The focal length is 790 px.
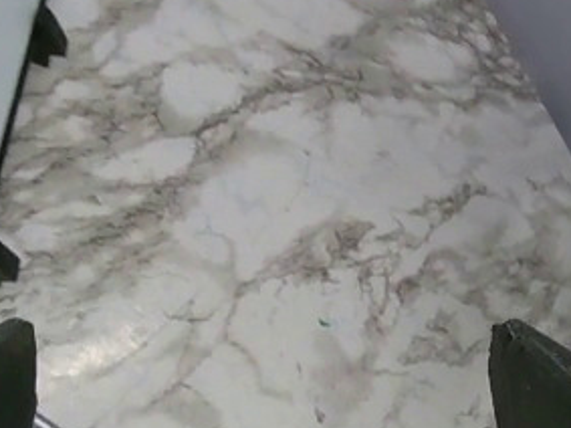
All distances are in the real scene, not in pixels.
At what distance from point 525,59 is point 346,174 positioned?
35.5 cm

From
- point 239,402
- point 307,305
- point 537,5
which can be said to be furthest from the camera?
point 537,5

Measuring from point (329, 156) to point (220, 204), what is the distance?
0.359ft

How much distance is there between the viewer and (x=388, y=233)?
1.879 ft

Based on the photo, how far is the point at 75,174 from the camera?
0.451 metres

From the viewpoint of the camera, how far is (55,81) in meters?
0.471

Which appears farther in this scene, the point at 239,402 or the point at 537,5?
the point at 537,5

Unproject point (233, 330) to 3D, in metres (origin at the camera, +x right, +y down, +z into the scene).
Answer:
(-0.031, 0.069, 0.465)

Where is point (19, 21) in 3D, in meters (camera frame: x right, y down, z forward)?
(-0.143, -0.103, 0.429)

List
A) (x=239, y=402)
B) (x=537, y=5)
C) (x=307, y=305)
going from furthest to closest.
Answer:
(x=537, y=5)
(x=307, y=305)
(x=239, y=402)

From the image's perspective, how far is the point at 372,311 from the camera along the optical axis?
532 millimetres

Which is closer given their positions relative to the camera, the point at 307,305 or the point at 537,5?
the point at 307,305

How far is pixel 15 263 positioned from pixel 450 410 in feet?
1.003

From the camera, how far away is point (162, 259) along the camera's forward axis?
0.459 meters

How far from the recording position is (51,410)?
0.387 metres

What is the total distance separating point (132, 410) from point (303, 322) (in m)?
0.130

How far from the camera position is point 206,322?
18.02 inches

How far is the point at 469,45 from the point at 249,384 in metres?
0.428

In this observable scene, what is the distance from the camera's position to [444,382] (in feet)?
1.775

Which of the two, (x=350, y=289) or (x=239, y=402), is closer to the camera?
(x=239, y=402)

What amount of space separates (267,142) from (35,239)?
0.183 m

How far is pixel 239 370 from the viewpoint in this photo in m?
0.455

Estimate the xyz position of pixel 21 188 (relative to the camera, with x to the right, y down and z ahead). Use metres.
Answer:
(-0.143, -0.013, 0.429)
